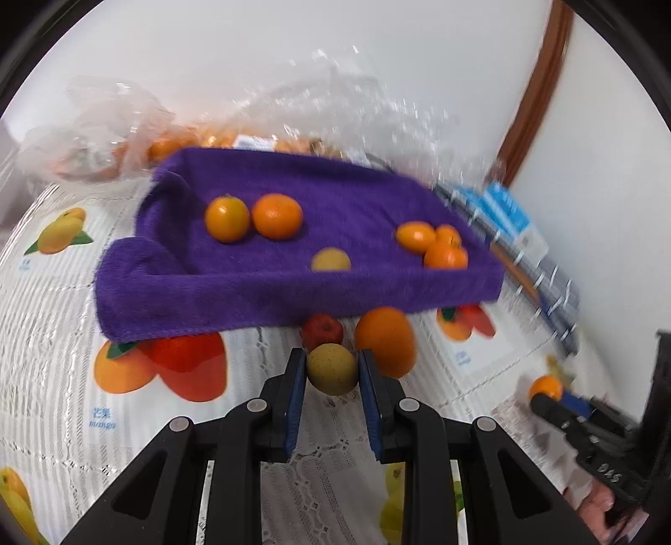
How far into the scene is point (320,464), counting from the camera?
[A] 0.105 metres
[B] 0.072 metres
[A]
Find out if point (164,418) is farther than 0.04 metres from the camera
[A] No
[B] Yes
[B]
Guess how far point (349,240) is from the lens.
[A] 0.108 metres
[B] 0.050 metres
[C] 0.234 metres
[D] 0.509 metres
[C]
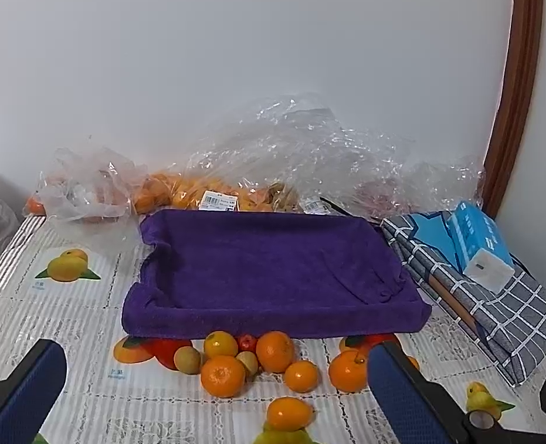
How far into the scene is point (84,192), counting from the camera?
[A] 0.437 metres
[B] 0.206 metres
[A]
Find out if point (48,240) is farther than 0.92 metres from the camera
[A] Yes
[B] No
[B]
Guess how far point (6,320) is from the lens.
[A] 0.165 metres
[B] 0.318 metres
[B]
